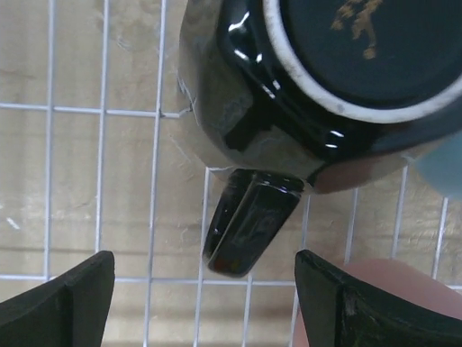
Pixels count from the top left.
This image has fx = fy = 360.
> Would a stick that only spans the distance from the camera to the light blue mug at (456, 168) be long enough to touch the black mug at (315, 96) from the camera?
yes
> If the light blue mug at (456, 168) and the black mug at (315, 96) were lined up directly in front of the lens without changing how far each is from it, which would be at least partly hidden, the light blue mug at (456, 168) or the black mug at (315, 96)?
the light blue mug
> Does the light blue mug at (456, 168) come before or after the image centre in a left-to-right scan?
after
